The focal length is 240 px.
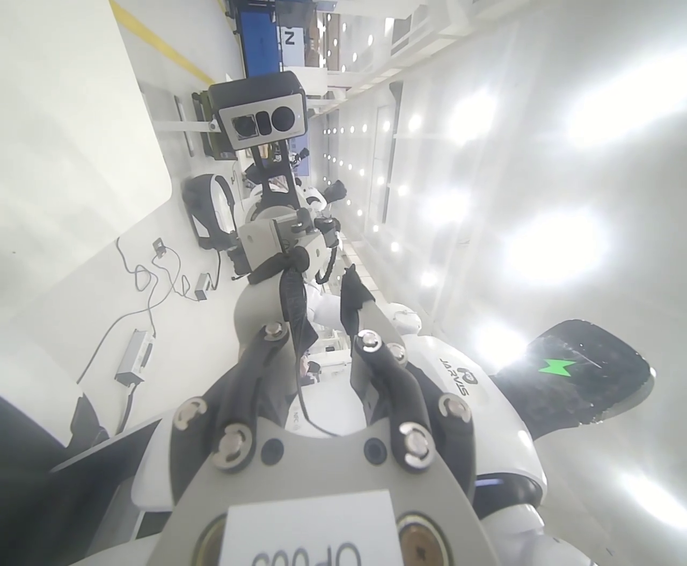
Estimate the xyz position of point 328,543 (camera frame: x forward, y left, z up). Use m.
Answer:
(0.045, 0.000, -0.049)

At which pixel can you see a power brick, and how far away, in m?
(131, 359), 1.285 m

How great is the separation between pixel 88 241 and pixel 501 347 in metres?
5.106

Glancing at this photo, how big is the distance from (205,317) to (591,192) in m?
4.811

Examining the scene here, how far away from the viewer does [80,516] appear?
1.615 feet

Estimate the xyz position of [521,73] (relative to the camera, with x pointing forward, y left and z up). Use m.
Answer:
(3.584, -2.868, 3.118)

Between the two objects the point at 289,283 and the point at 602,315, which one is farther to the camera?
the point at 602,315

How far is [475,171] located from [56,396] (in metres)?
5.443

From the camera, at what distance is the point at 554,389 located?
448 millimetres

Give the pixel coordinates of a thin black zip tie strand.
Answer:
(301, 399)

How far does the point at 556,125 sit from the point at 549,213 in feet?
3.858

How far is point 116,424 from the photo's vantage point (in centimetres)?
119.4

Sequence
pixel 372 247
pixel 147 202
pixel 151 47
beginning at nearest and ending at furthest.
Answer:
pixel 147 202 < pixel 151 47 < pixel 372 247

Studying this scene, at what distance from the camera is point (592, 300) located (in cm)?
306.0

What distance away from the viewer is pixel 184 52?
95.39 inches

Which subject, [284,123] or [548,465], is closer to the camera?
[284,123]

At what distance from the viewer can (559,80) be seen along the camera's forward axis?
322.0 cm

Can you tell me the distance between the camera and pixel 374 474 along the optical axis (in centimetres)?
5.4

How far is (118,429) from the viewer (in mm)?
1203
